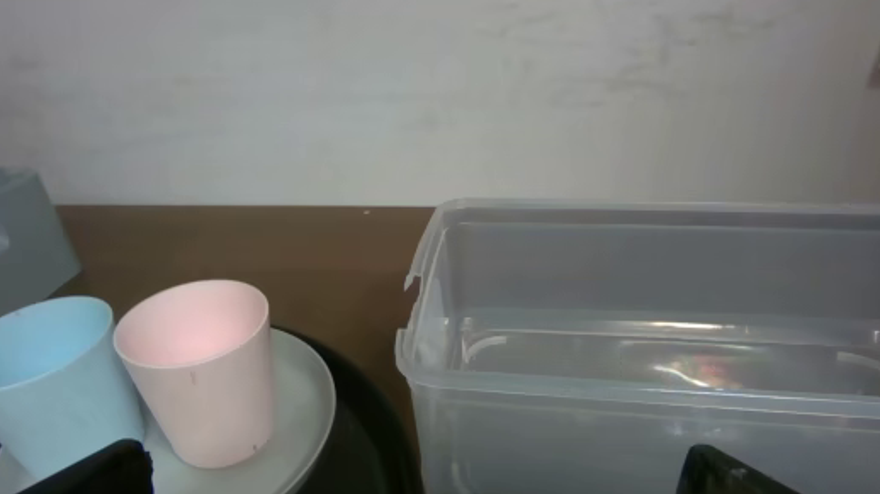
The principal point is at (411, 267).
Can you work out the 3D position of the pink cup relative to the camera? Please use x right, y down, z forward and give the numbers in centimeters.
-11.5, 3.5, 28.7
